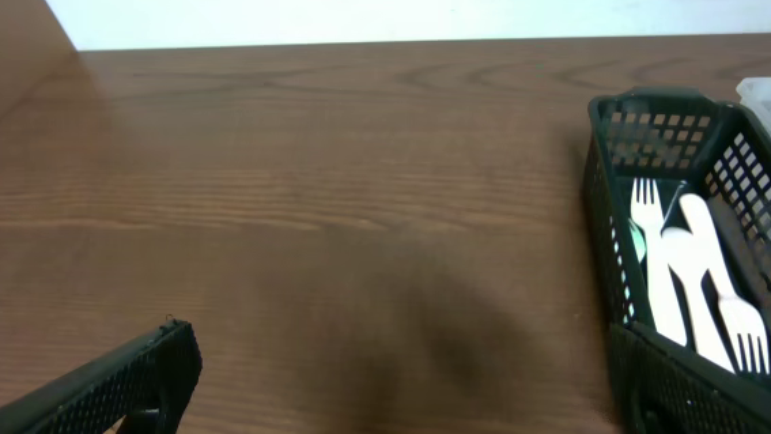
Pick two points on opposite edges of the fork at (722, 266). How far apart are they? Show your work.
Actual span ≈ 14.7 cm
Edges: (696, 195), (760, 371)
Apparent span = √((760 − 696)² + (371 − 195)²) = 187 px
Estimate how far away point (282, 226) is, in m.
0.411
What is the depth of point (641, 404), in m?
0.084
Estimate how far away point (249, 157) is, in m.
0.483
